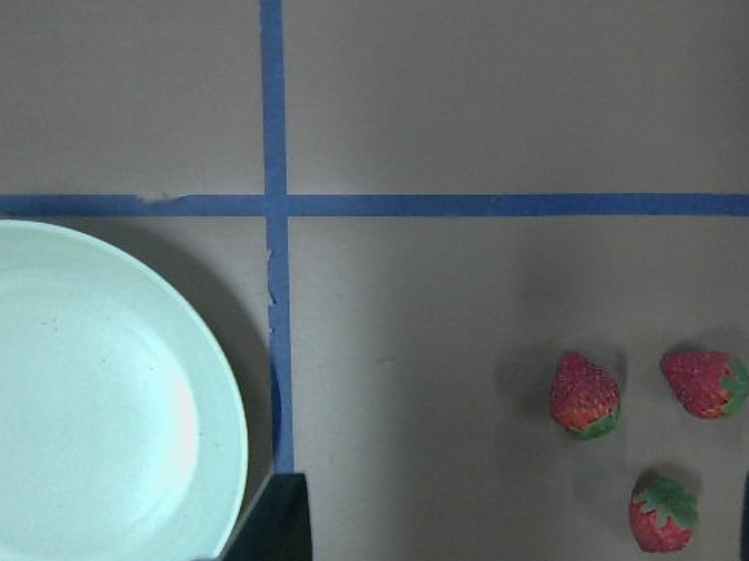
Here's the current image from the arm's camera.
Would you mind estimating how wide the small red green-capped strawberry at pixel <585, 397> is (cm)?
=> around 3.0 cm
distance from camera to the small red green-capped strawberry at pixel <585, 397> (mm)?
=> around 313 mm
